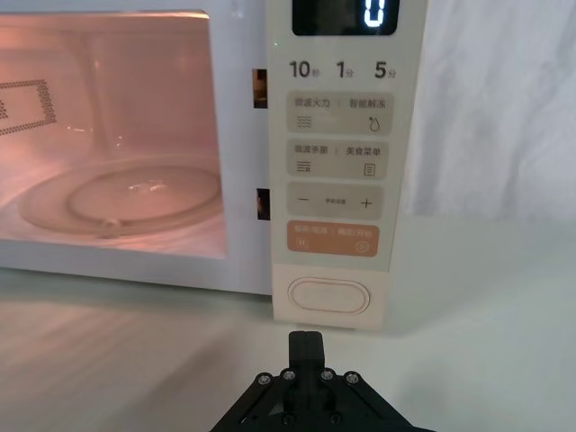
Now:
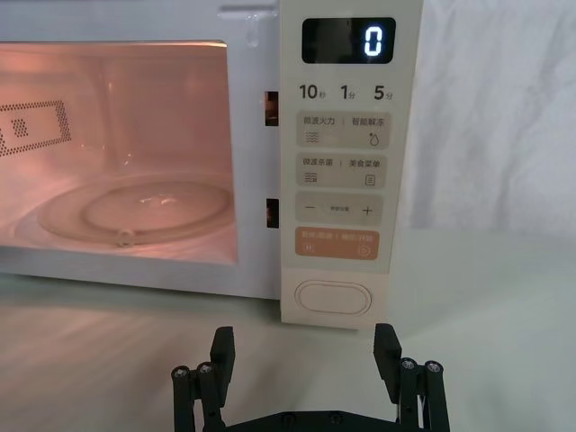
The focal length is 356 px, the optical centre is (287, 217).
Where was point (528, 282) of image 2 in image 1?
[537, 274]
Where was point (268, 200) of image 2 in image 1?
[259, 190]
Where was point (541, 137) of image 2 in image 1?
[555, 118]
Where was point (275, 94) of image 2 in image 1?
[264, 72]
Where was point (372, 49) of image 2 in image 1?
[373, 18]
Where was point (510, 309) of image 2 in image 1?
[518, 304]
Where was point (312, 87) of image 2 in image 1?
[304, 64]
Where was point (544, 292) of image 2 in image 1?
[553, 285]
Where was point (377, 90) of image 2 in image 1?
[378, 67]
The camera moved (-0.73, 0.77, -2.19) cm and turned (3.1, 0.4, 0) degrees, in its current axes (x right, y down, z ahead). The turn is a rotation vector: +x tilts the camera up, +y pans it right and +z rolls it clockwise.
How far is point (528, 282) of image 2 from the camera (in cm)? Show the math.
Same point in image 1: (537, 274)
Lens distortion: small
With the camera's turn undone = (537, 274) rotated by (-3.1, -0.4, 0) degrees = (536, 294)
Disparity in y = 294 − 282 = 12 px
Pixels from centre = 294 − 217 = 77 px
Depth = (focal length × move down − pixels from centre × move ahead) / disparity = (356 × 0.77 − 77 × (-2.19)) / 12 = (274.12 − (-168.63)) / 12 = 442.75 / 12 = 36.9 cm
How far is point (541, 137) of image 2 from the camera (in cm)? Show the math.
Same point in image 1: (555, 118)
Lens distortion: small
With the camera's turn undone = (555, 118) rotated by (-3.1, -0.4, 0) degrees = (548, 139)
Disparity in x = 548 − 541 = 7 px, too small to triangulate
Estimated depth ≈ 49.0 cm
